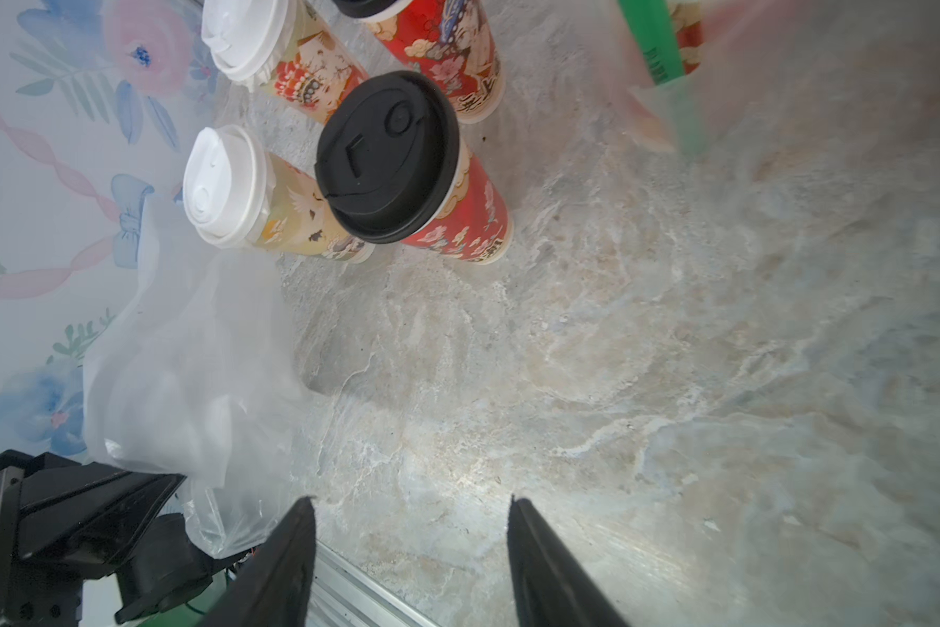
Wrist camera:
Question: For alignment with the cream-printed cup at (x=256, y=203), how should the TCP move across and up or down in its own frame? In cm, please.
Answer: left: 12.5 centimetres and up: 4.0 centimetres

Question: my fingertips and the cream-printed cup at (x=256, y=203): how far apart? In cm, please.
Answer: 24.9 centimetres

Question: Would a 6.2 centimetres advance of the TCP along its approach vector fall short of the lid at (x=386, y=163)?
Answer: yes

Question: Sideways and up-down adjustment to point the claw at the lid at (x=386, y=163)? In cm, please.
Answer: left: 1.9 centimetres and up: 7.2 centimetres

